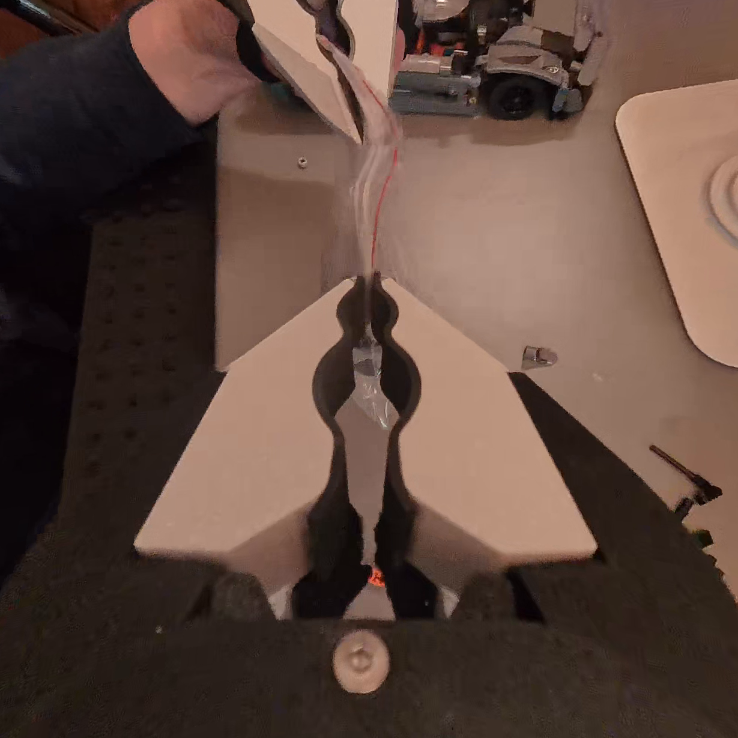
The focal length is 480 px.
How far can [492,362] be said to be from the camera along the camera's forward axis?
0.321ft

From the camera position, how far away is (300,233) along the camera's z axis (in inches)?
14.69

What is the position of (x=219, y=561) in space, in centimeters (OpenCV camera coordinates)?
(-1.9, 2.4, 6.5)

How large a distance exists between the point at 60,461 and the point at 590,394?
1.428 feet

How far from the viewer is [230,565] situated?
65mm

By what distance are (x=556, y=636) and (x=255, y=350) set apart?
0.071 metres

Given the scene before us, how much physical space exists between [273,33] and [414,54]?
0.214 m

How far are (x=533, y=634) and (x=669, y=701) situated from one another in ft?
0.042

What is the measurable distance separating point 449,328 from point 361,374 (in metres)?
0.072

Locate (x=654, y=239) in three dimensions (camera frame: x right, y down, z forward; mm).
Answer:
(202, -95, 336)

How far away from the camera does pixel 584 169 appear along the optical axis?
1.176 feet

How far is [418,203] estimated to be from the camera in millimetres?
368

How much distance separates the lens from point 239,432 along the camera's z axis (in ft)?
0.270

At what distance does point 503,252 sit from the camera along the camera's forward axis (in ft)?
1.146

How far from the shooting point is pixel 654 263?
33.4cm

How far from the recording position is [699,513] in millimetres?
292

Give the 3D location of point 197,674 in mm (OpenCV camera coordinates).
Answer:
(-17, 30, 51)
